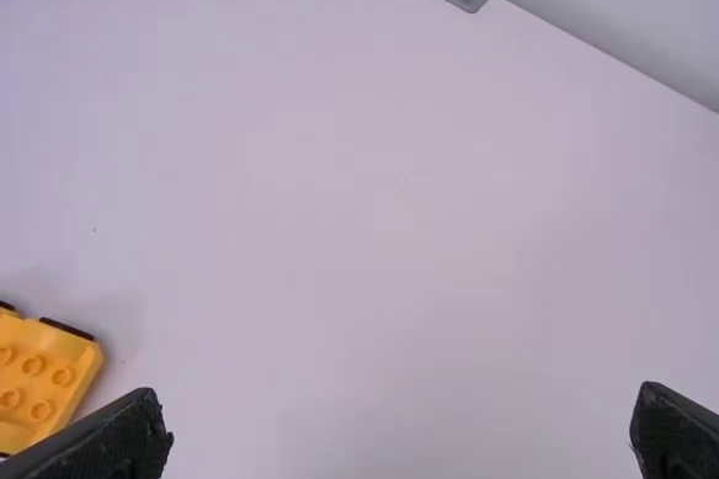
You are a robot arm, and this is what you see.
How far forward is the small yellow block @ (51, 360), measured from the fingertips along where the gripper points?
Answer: about 11.1 cm
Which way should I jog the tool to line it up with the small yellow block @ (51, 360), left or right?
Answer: left
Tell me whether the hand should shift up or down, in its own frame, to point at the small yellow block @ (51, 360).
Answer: down
